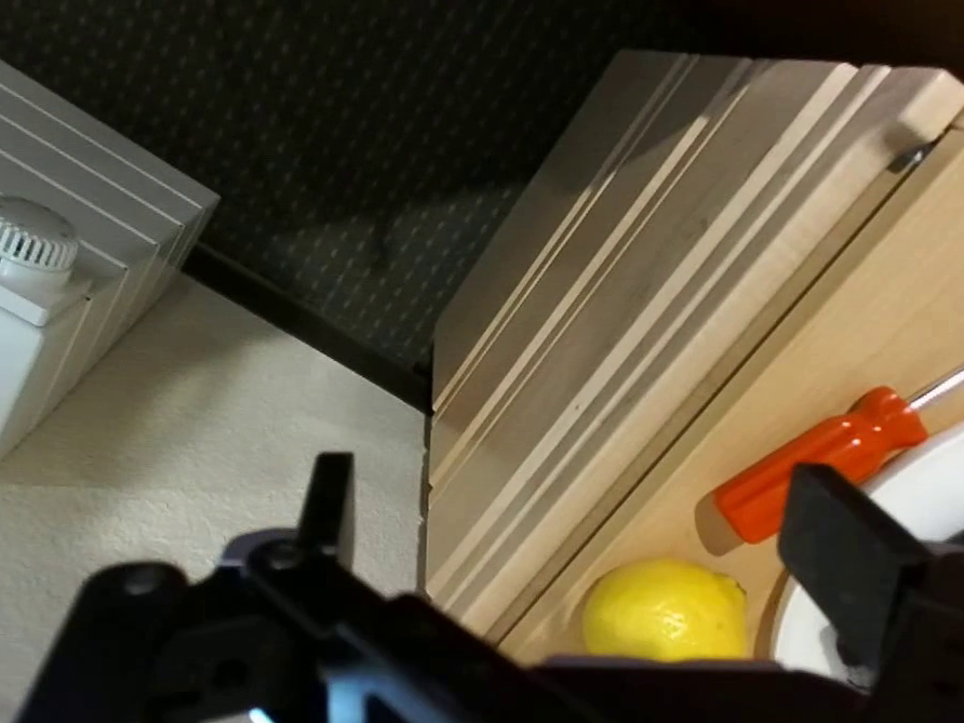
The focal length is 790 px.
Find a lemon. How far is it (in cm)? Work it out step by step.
Pixel: (663, 606)
Edges: (584, 610), (745, 610)
Apparent size = 745 - 584 = 161 px
Actual size: about 7.0 cm
Depth = focal length * actual size / apparent size = 790 * 7.0 / 161 = 34.3 cm
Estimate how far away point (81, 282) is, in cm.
54.5
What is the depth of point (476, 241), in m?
1.079
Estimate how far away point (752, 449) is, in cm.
36.5
